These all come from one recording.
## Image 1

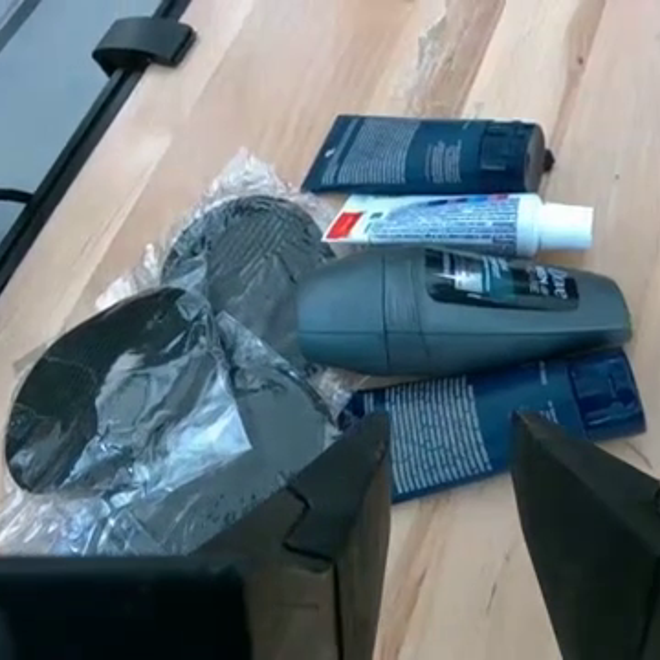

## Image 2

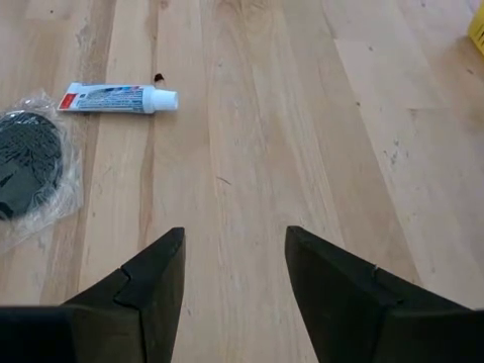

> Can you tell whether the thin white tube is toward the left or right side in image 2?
Left.
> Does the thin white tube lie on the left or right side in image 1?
Right.
